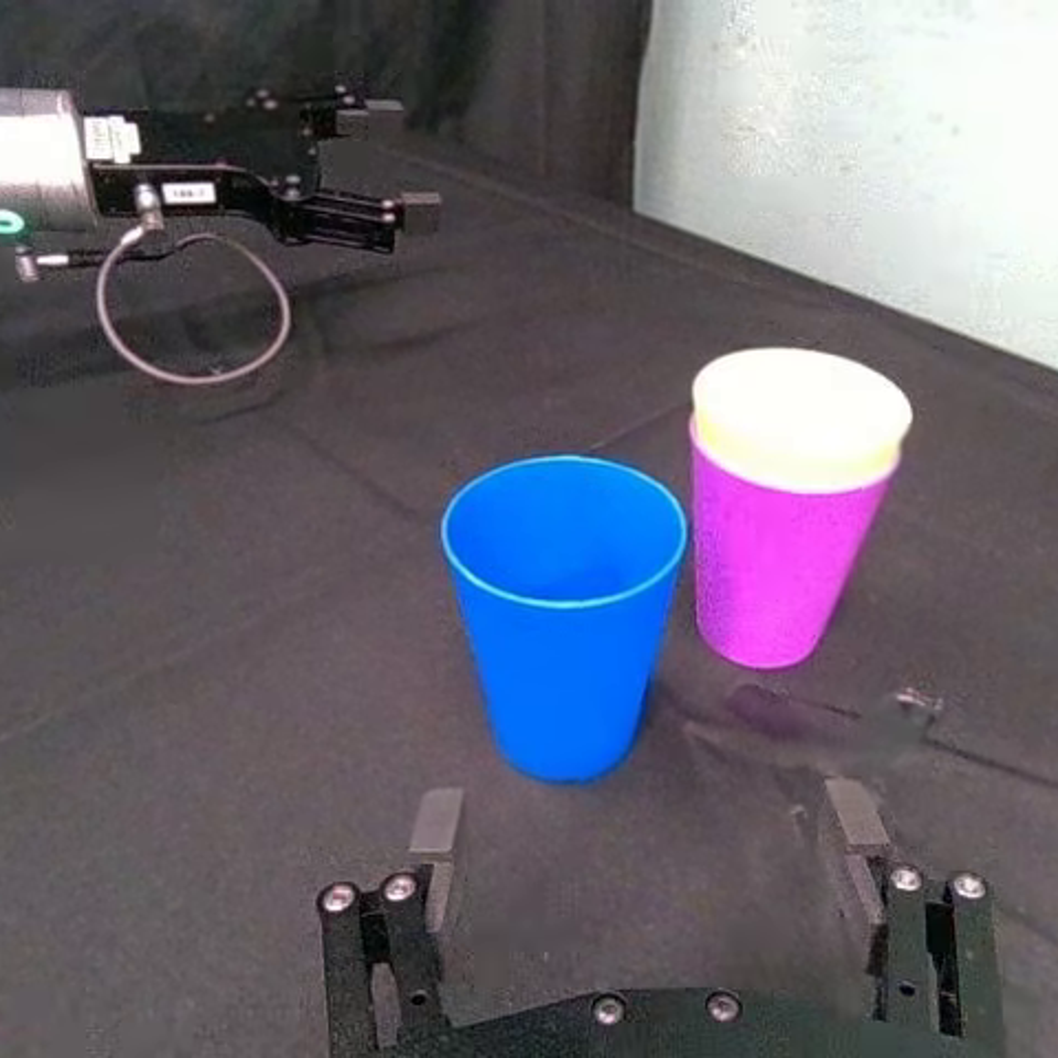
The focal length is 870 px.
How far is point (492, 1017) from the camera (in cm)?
20.7
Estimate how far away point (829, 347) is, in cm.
49.5
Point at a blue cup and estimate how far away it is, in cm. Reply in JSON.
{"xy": [563, 611], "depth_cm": 20.2}
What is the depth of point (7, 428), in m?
0.404
